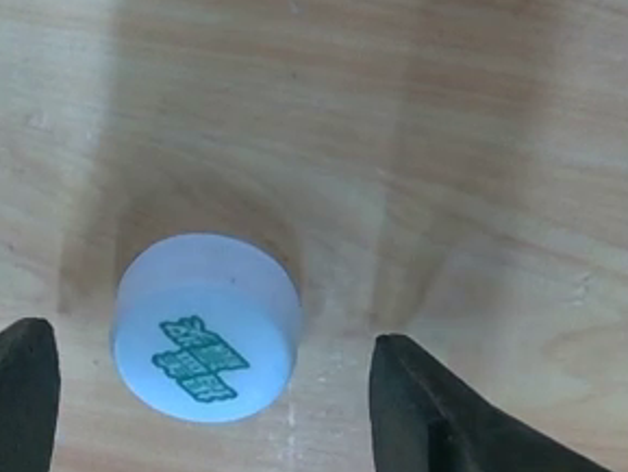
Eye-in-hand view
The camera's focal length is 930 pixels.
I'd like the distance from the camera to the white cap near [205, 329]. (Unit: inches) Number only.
5.4
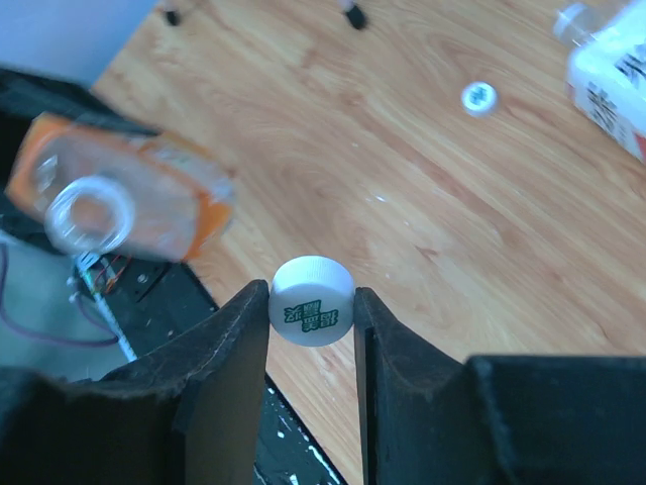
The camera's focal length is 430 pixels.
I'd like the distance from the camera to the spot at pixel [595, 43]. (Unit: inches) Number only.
12.6
